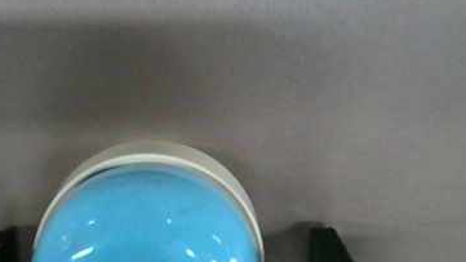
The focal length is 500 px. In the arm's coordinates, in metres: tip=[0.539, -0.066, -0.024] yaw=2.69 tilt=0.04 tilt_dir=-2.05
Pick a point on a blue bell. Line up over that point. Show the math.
Blue bell: at (146, 261)
Spot straight below the gripper: (162, 239)
Gap right in the image ≈ -0.001 m
Gap up in the image ≈ 0.017 m (measured in the arm's xy plane; from this camera angle, the point appears below the landing spot)
Image right, in the arm's axes = (cos(yaw), sin(yaw)) = (cos(2.69), sin(2.69)) = (-0.900, 0.436)
Image up, in the arm's axes = (-sin(yaw), cos(yaw)) = (-0.436, -0.900)
Move = gap right × image right + gap up × image up = -0.001 × (-0.900, 0.436) + 0.017 × (-0.436, -0.900) = (-0.007, -0.016) m
Target = tip + move = (0.539, -0.066) + (-0.007, -0.016) = (0.532, -0.082) m
Length of the move = √((-0.007)² + (-0.016)²) = 0.017 m
Lined up already (within 0.02 m)? 0.017 < 0.02, so yes
